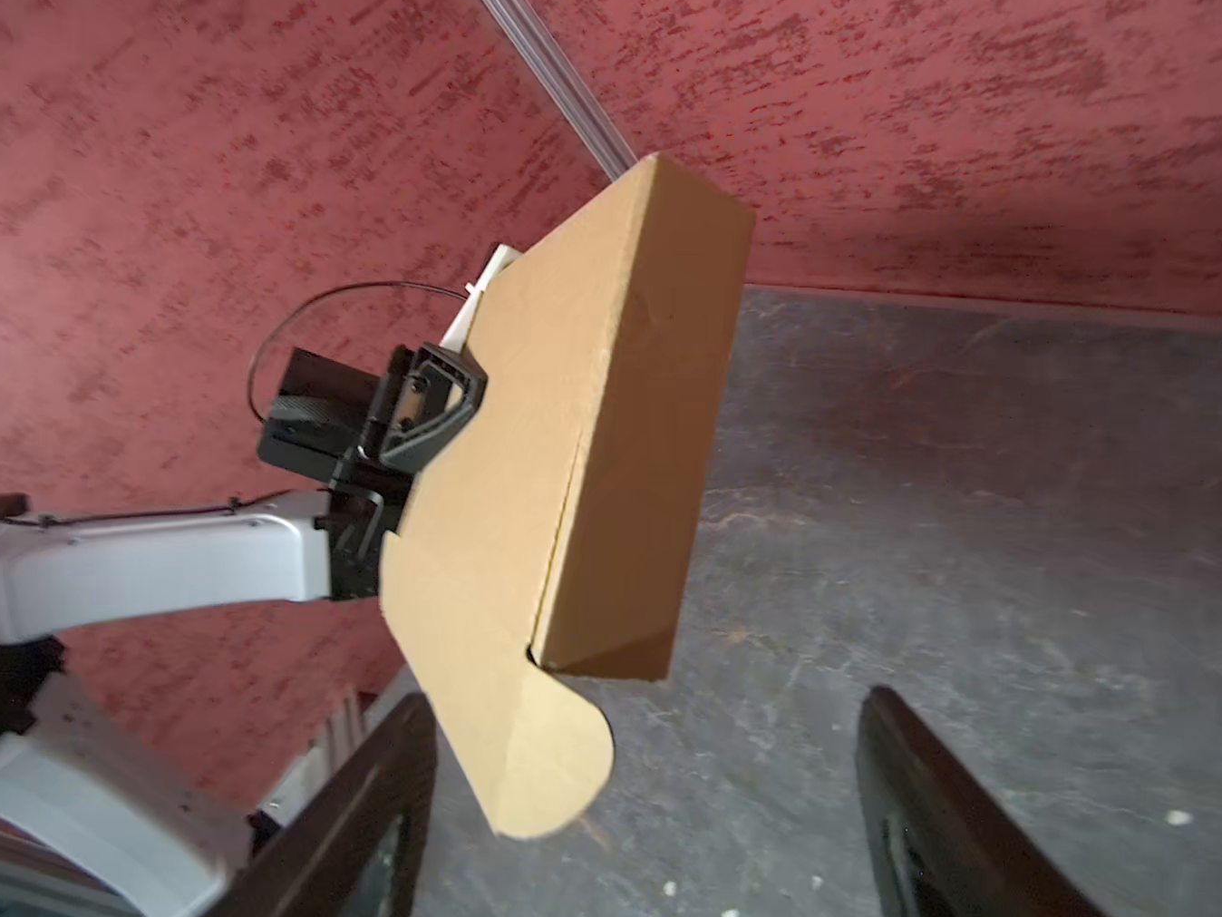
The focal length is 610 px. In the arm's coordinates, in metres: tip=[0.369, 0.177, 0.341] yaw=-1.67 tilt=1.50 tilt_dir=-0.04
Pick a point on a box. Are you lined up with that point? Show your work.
Box: at (605, 434)
Where the gripper would land if it went straight down: below the image
Gap right in the image ≈ -0.013 m
Gap up in the image ≈ 0.086 m
Image right, in the arm's axes = (cos(yaw), sin(yaw)) = (cos(-1.67), sin(-1.67)) = (-0.099, -0.995)
Image up, in the arm's axes = (-sin(yaw), cos(yaw)) = (0.995, -0.099)
Move = gap right × image right + gap up × image up = -0.013 × (-0.099, -0.995) + 0.086 × (0.995, -0.099) = (0.087, 0.004) m
Goal = tip + move = (0.369, 0.177) + (0.087, 0.004) = (0.456, 0.181) m
Length of the move = √(0.087² + 0.004²) = 0.087 m
Lined up (within 0.02 m)? 0.087 ≥ 0.02, so no
